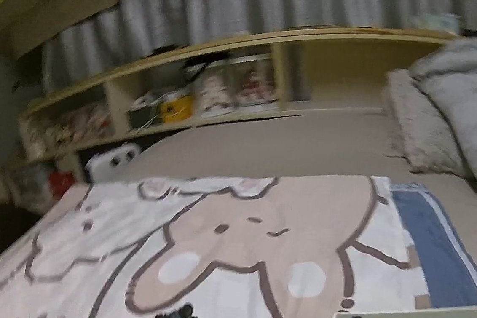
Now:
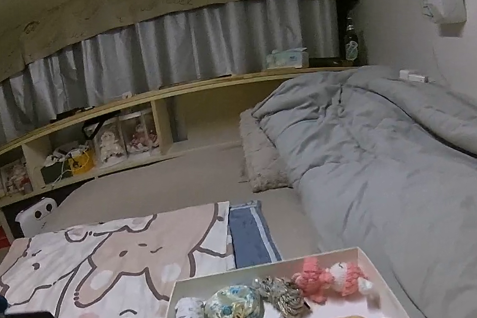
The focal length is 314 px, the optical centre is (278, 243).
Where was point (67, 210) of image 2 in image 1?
[149, 159]
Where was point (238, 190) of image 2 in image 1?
[388, 165]
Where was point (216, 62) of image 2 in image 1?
[350, 15]
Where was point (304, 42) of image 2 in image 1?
[453, 10]
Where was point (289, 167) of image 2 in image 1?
[474, 146]
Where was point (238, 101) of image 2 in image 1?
[375, 64]
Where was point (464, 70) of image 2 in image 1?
out of view
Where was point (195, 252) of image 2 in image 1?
[351, 249]
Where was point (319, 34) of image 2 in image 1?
[467, 6]
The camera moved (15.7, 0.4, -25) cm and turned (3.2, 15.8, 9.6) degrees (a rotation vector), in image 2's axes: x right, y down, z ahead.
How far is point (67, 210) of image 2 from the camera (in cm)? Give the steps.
Match in image 1: (149, 159)
Lens distortion: too large to triangulate
Depth ≈ 96.1 cm
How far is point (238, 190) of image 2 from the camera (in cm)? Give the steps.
Match in image 1: (388, 165)
Lens distortion: too large to triangulate
Depth ≈ 96.5 cm
